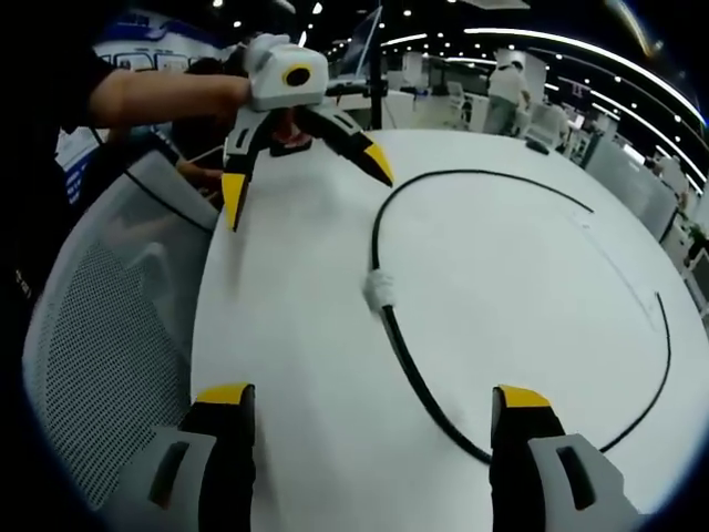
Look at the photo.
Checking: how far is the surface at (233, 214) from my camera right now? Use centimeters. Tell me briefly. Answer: 17 centimetres or so.
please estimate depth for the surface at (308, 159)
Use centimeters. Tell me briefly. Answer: Close to 42 centimetres.
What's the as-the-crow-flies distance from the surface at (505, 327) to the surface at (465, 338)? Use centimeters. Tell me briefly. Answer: That's roughly 4 centimetres.
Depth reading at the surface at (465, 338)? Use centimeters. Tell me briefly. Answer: Roughly 17 centimetres.
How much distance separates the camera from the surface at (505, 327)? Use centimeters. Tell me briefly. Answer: It's about 17 centimetres away.
